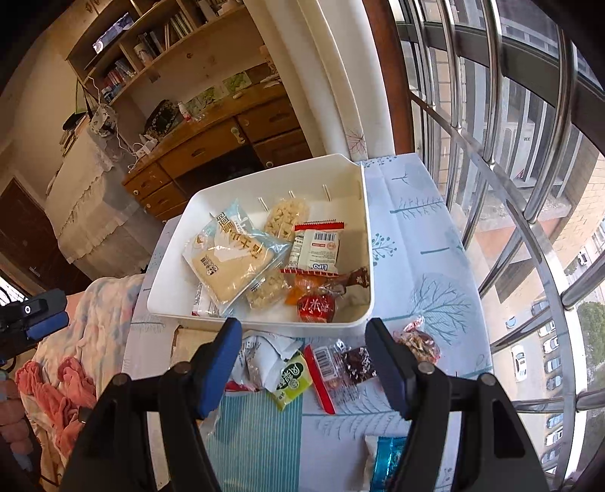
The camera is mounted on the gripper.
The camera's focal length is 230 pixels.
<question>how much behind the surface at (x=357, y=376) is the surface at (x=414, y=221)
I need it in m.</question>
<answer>0.095 m</answer>
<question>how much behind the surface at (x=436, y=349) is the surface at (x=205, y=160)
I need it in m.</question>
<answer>0.767 m</answer>
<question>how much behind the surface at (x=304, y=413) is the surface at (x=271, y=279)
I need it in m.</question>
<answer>0.073 m</answer>
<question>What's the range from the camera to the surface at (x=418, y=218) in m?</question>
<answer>0.314 m</answer>
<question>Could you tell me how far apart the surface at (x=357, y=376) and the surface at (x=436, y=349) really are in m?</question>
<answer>0.091 m</answer>
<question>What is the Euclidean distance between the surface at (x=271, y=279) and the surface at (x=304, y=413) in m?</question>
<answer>0.177 m</answer>
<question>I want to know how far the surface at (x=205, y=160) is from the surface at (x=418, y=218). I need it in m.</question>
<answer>1.010 m</answer>
